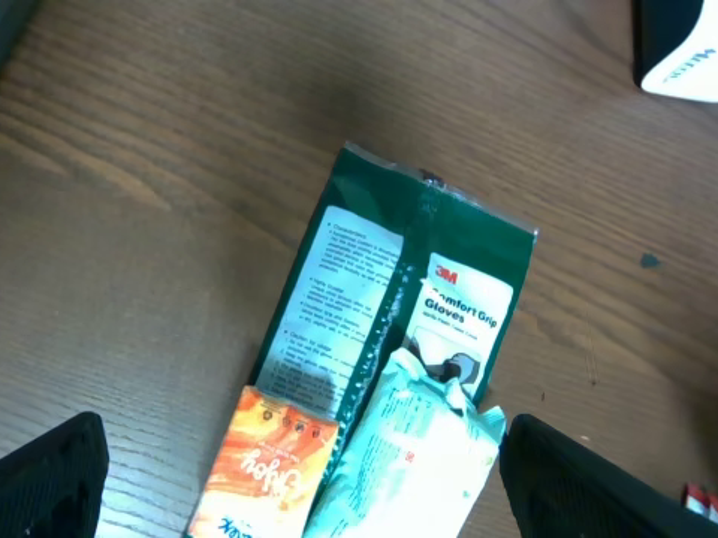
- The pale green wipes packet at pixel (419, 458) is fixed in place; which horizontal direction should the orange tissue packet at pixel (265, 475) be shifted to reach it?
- Right.
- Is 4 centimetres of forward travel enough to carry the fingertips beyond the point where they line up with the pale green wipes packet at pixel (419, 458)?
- Nope.
